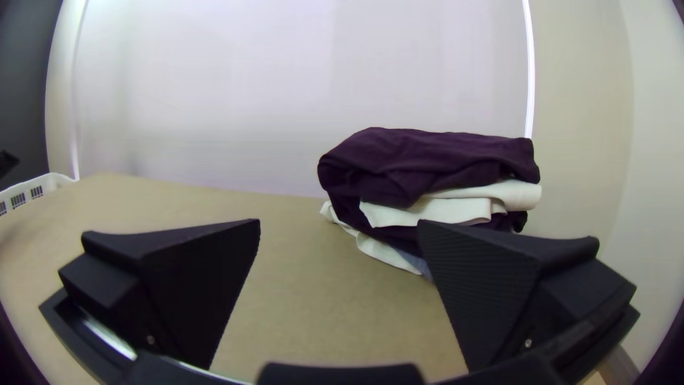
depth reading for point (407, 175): 29.1 cm
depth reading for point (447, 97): 59.2 cm
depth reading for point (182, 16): 55.7 cm
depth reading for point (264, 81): 60.6 cm
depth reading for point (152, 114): 63.5 cm
